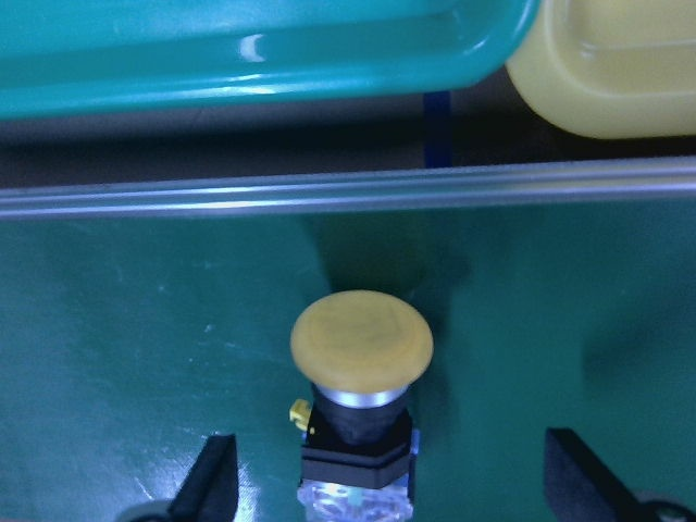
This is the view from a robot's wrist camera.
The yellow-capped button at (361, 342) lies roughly 1.8 inches from the fingertips.
